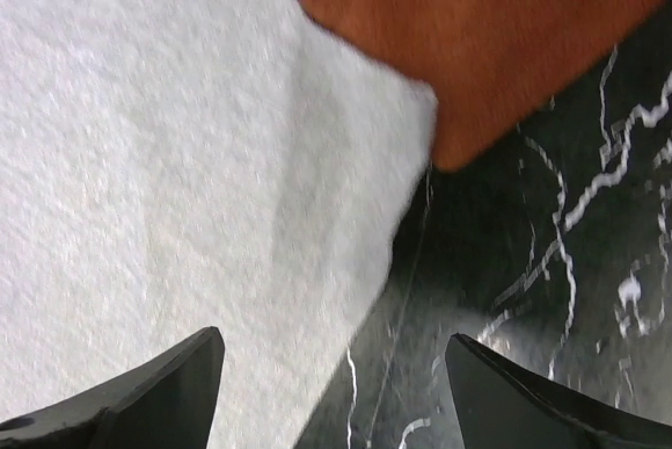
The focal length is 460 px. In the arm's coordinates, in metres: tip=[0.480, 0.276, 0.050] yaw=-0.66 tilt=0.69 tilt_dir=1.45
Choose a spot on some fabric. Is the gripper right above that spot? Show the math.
Fabric: at (494, 58)
Where the gripper would land: (365, 308)
Offset right in the picture ≈ 0.043 m
Offset up in the picture ≈ 0.083 m
Picture right, in the arm's axes = (cos(yaw), sin(yaw)) = (cos(-0.66), sin(-0.66)) = (0.790, -0.613)
Picture up, in the arm's axes = (-sin(yaw), cos(yaw)) = (0.613, 0.790)
Move = offset right * picture right + offset up * picture up = 0.043 * (0.790, -0.613) + 0.083 * (0.613, 0.790) = (0.085, 0.039) m
New position = tip + move = (0.480, 0.276) + (0.085, 0.039) = (0.565, 0.315) m
Length of the move = sqrt(0.085^2 + 0.039^2) = 0.094 m
Lined up (within 0.02 m)? 0.094 >= 0.02, so no
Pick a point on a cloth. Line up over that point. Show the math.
Cloth: at (182, 167)
Where the gripper would land: (365, 308)
Offset right in the picture ≈ -0.082 m
Offset up in the picture ≈ 0.054 m
Picture right, in the arm's axes = (cos(yaw), sin(yaw)) = (cos(-0.66), sin(-0.66)) = (0.790, -0.613)
Picture up, in the arm's axes = (-sin(yaw), cos(yaw)) = (0.613, 0.790)
Move = offset right * picture right + offset up * picture up = -0.082 * (0.790, -0.613) + 0.054 * (0.613, 0.790) = (-0.032, 0.093) m
New position = tip + move = (0.480, 0.276) + (-0.032, 0.093) = (0.448, 0.369) m
Length of the move = sqrt((-0.032)^2 + 0.093^2) = 0.098 m
Lined up before the move (within 0.02 m)? 0.098 >= 0.02, so no
